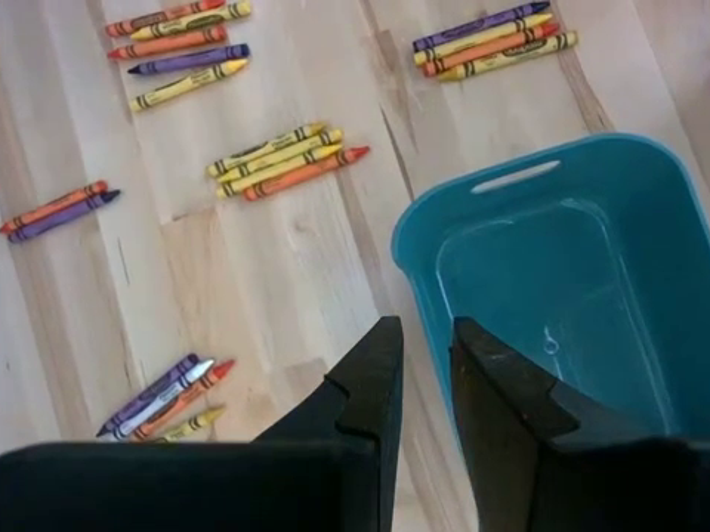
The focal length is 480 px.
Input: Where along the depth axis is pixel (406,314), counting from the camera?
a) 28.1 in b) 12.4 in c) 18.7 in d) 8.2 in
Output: b
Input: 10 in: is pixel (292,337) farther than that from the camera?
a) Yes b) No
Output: a
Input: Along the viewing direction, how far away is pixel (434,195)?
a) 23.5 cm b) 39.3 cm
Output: a
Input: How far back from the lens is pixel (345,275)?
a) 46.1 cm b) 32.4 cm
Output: b
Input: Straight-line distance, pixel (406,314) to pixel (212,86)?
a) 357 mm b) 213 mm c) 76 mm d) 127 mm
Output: b
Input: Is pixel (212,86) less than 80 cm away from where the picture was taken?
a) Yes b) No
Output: a
